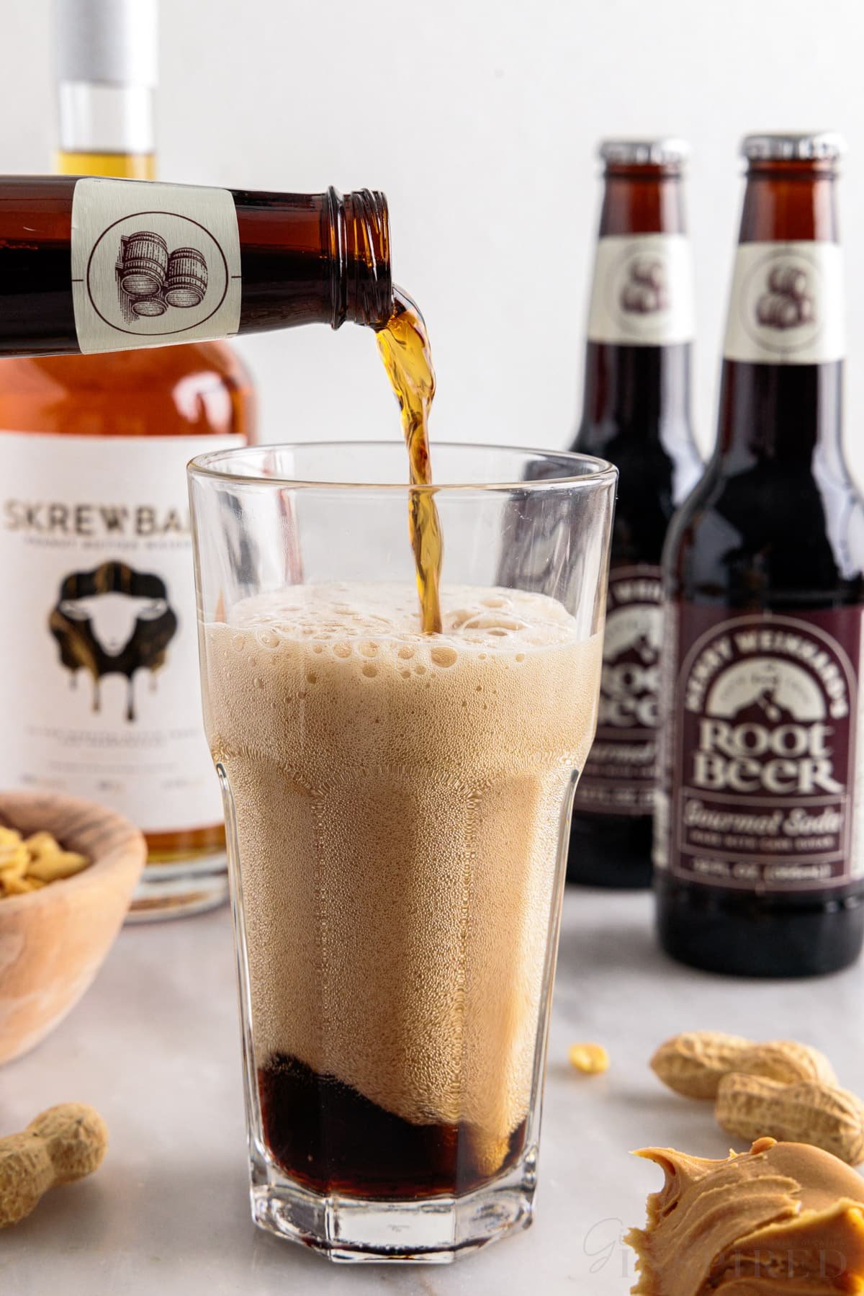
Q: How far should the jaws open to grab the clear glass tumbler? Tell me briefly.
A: 7.2cm
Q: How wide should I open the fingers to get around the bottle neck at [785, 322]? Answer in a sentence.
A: That'd be about 3.0cm.
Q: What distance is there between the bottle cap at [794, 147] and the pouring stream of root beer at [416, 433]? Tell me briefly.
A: 16.7cm or so.
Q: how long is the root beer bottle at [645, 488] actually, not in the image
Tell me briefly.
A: Looks like 22.4cm.
